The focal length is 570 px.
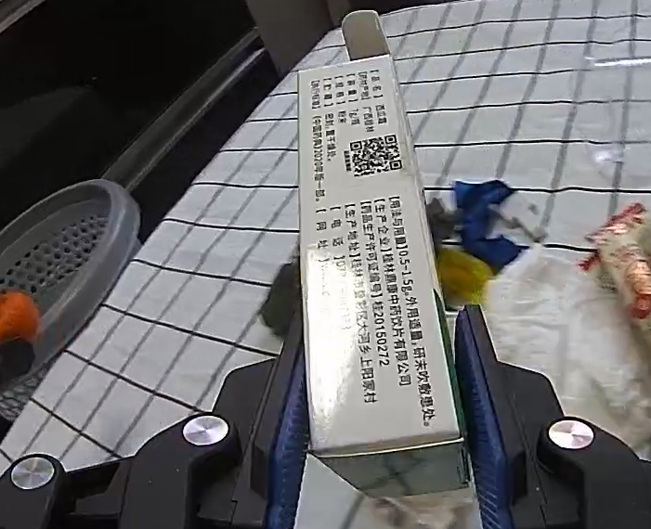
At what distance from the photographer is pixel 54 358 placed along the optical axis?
0.401 m

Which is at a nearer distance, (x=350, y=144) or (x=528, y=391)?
(x=528, y=391)

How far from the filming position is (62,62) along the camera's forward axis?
66.6cm

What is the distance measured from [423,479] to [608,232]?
177 mm

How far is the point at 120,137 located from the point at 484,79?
1.763 feet

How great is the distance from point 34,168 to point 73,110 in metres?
0.096

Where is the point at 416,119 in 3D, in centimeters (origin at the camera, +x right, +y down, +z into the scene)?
(7.1, -11.4, 43.6)

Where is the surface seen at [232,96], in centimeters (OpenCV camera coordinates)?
(-16.1, -27.9, 93.1)

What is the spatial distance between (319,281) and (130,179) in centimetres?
74.7

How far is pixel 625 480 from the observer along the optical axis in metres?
0.066

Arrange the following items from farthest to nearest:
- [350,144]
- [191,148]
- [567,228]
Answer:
[191,148]
[567,228]
[350,144]

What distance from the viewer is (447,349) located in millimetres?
98

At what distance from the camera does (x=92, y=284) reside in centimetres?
41.8

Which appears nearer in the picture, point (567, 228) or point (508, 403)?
point (508, 403)

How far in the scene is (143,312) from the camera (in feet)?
1.307

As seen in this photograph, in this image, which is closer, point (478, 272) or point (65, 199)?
point (478, 272)

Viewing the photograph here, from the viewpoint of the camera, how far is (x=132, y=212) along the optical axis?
48.3cm

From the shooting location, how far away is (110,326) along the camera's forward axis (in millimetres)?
402

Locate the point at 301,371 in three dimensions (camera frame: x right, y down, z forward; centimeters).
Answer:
(-0.4, 1.9, 10.1)

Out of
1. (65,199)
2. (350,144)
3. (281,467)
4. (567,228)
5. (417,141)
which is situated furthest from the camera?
(65,199)

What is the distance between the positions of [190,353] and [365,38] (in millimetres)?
249

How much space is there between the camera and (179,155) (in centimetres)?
85.7

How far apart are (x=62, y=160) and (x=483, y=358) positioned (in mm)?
721
